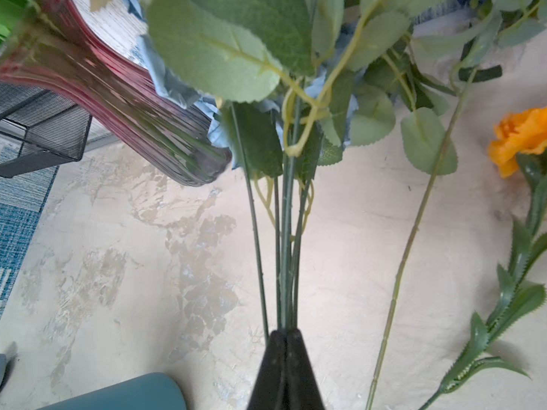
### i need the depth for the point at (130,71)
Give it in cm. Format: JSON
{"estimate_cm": 25.2}

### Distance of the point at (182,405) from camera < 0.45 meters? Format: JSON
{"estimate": true}

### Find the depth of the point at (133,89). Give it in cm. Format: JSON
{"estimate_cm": 25.6}

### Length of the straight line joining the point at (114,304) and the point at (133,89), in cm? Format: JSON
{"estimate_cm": 30.0}

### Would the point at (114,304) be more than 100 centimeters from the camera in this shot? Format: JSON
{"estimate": false}

